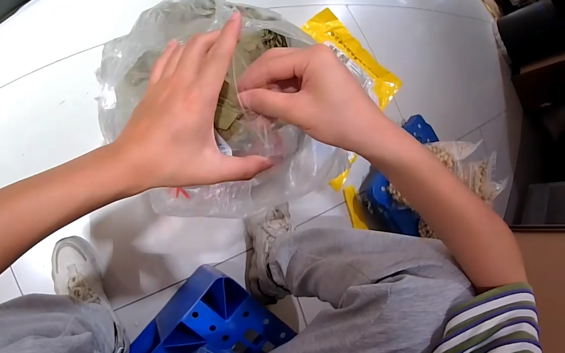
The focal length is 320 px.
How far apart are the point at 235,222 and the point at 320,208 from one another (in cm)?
23.3

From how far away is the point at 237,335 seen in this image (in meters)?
0.532

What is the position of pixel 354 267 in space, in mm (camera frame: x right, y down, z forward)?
(99, 118, 402)

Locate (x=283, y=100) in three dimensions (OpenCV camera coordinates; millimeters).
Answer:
(2, -60, 245)

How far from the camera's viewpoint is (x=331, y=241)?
496 mm

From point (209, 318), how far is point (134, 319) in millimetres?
208

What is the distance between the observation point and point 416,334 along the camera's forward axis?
0.283 m

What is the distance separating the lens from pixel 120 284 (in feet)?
1.873

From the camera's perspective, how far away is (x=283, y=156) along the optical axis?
59.0 cm

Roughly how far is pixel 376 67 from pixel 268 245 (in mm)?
651

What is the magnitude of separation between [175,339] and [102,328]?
0.133 metres

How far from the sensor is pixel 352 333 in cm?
33.5

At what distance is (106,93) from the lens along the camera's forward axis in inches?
11.04

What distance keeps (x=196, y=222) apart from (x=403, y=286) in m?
0.480

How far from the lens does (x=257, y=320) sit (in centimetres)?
54.8

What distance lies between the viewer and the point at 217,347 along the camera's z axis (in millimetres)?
509

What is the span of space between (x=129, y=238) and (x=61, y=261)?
0.516 ft

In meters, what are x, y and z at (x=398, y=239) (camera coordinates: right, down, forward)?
(0.154, 0.077, 0.386)
